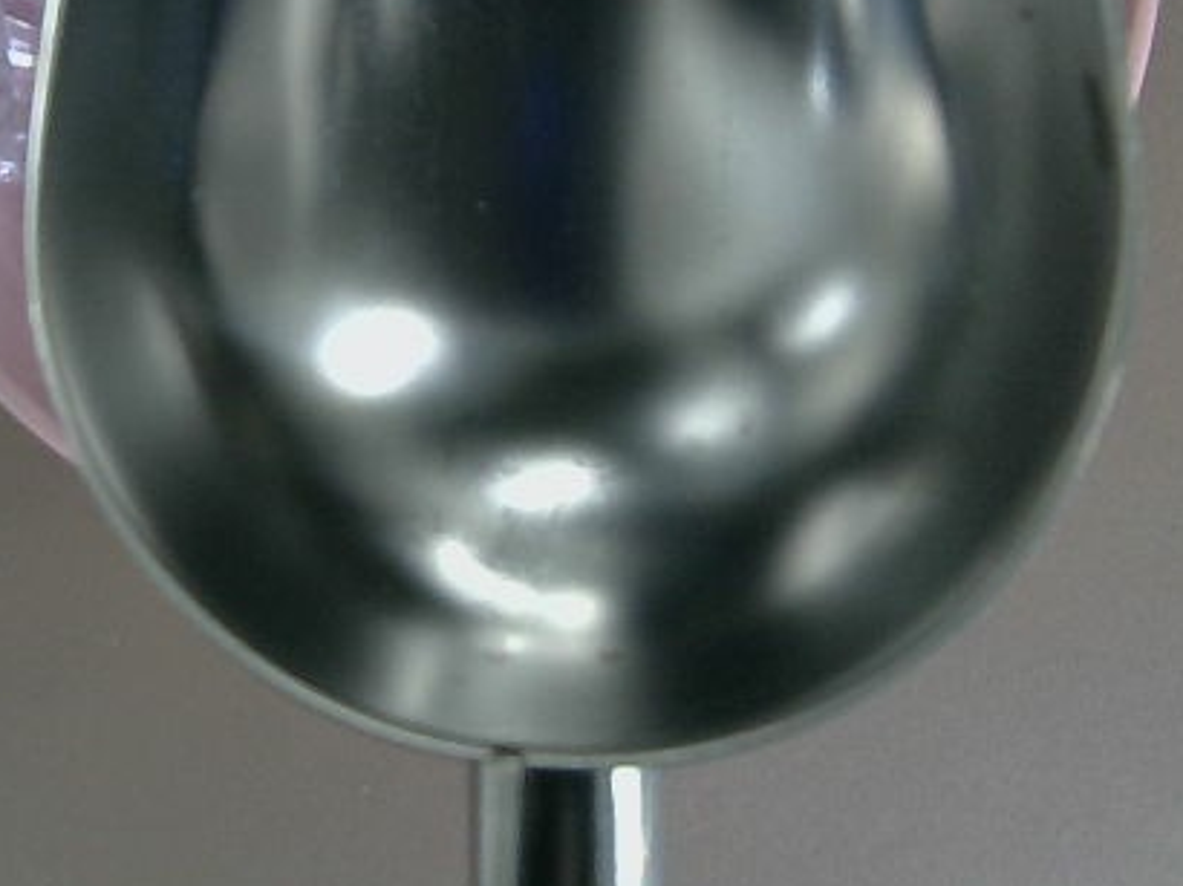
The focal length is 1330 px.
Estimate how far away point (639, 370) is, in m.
0.137
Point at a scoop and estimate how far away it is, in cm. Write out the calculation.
Position in the image: (584, 160)
Endpoints: (33, 277), (1120, 277)
Apparent span = 1120 - 33 = 1087 px
True span ~ 10.9 cm
Distance from the camera = focal length * true span / apparent span = 1330 * 10.9 / 1087 = 13.3 cm
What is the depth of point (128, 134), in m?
0.131
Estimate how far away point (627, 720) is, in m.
0.118
